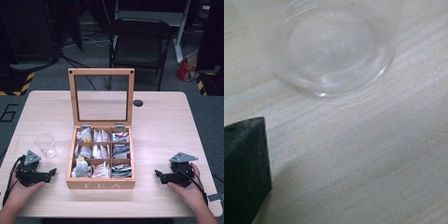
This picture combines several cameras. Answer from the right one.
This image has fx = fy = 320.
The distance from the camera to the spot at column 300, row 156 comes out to 10.7 cm.
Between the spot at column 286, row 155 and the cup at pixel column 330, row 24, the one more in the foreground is the spot at column 286, row 155.
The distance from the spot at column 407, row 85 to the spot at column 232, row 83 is 6.4 cm.
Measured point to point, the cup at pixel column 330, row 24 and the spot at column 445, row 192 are 7.6 cm apart.
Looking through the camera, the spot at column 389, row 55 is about 12.2 cm away.
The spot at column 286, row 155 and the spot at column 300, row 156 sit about 0.4 cm from each other.
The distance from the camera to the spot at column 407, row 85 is 11.5 cm.
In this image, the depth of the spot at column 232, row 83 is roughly 12.4 cm.
